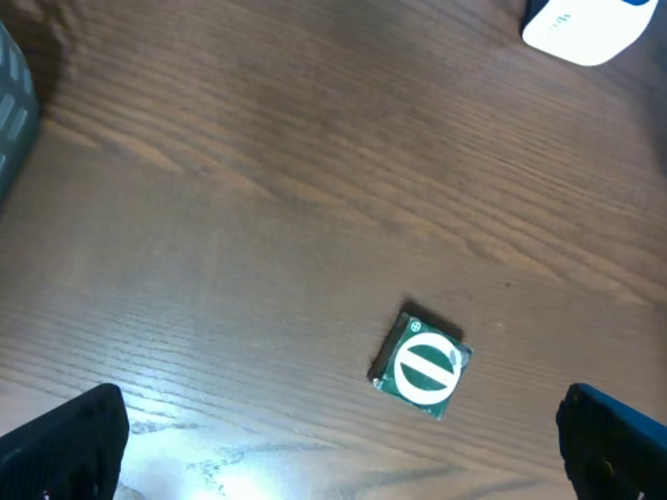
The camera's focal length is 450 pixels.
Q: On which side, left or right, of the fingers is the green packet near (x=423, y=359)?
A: The side of the gripper that the green packet near (x=423, y=359) is on is the right.
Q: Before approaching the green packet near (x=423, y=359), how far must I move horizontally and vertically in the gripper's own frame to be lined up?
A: In the gripper's frame, pointing the fingers straight at the green packet near (x=423, y=359) calls for a shift of 67 millimeters to the right and 160 millimeters down.
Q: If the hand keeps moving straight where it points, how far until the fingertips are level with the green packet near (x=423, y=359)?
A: The approach depth from the fingertips to the green packet near (x=423, y=359) is about 211 millimeters.
